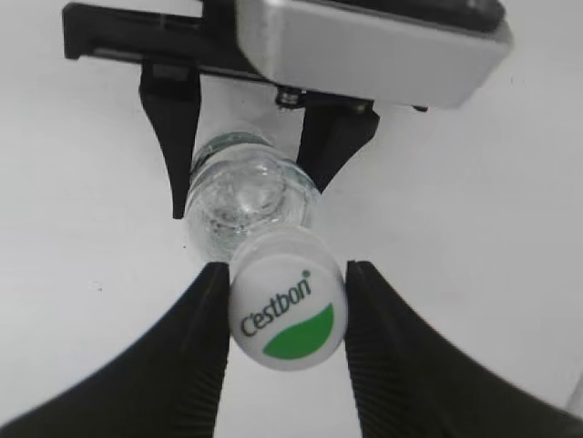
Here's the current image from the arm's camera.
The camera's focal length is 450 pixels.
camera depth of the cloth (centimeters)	no cloth in view
